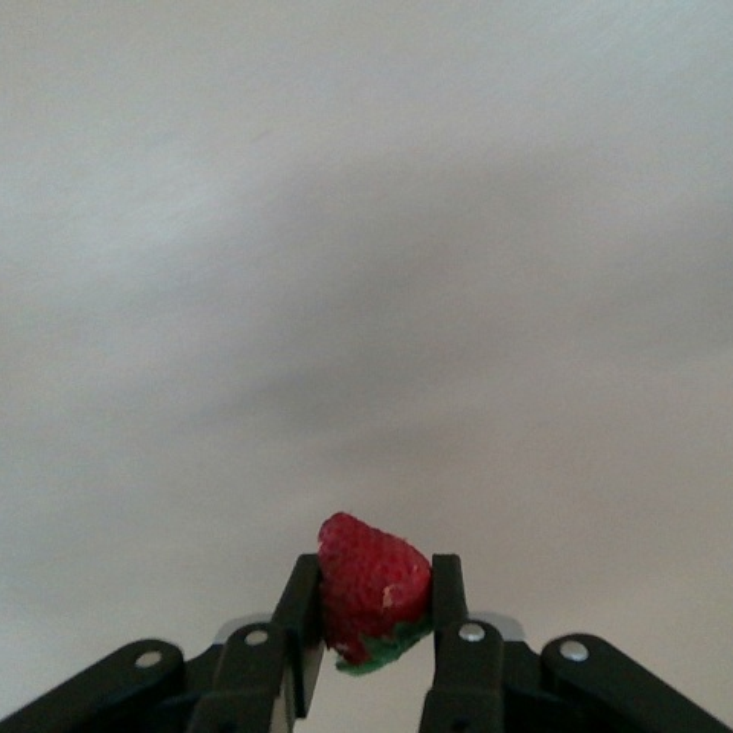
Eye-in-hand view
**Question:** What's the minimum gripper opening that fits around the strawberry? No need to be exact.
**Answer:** 1 in

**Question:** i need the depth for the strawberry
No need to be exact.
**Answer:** 5 in

